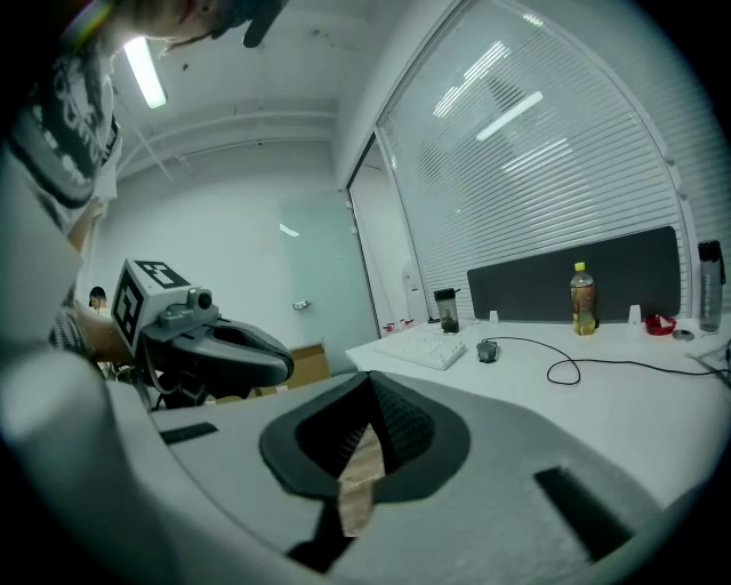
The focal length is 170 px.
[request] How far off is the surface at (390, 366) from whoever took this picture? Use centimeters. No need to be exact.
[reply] 55 cm.
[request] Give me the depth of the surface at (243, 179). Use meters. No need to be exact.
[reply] 1.79 m.
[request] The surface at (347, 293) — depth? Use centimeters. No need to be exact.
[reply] 199 cm.
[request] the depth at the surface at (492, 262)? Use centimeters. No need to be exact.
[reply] 66 cm.
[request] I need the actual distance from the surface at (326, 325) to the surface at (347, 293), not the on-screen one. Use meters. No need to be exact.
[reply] 0.45 m.
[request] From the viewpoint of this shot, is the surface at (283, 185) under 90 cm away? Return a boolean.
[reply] False
